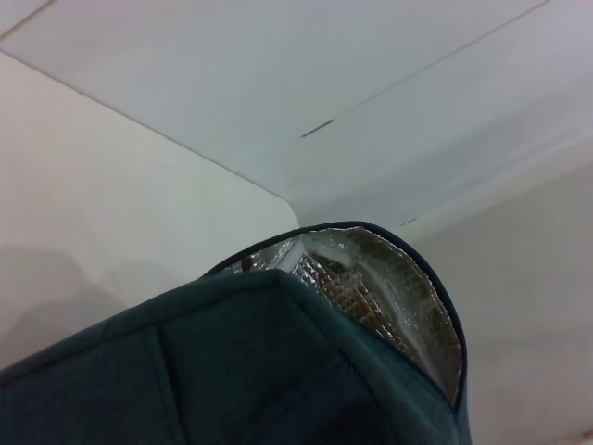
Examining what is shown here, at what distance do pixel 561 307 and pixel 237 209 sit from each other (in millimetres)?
1103

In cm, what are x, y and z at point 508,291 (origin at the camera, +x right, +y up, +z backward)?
(57.2, -17.5, -149.7)

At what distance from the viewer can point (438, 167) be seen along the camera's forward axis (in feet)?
3.417

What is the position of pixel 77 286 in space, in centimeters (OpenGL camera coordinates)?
(-13.7, -4.0, -36.5)

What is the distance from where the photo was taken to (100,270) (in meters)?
0.394

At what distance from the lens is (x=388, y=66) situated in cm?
61.9

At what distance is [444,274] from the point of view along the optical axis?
1.540 m

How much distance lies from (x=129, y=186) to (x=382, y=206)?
0.745 metres

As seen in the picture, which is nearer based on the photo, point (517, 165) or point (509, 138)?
point (509, 138)

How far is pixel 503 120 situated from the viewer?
3.030 feet

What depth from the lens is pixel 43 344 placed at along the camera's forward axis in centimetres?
31.7

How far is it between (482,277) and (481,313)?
96mm

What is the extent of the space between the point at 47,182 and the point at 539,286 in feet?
4.512

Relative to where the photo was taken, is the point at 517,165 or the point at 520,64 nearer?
the point at 520,64

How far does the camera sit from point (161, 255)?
1.577 ft

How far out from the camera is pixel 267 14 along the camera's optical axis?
1.524ft

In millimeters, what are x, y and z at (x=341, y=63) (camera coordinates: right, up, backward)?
(52, 165, -579)

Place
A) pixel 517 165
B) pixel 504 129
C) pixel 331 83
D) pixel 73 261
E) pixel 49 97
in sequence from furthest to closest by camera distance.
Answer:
pixel 517 165 → pixel 504 129 → pixel 331 83 → pixel 49 97 → pixel 73 261

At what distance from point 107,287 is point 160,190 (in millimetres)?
159

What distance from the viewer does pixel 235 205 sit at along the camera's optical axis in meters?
0.699

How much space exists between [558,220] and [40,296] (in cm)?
142.0

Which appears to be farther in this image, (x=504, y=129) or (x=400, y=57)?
(x=504, y=129)

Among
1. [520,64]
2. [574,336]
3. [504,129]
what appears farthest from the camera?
[574,336]
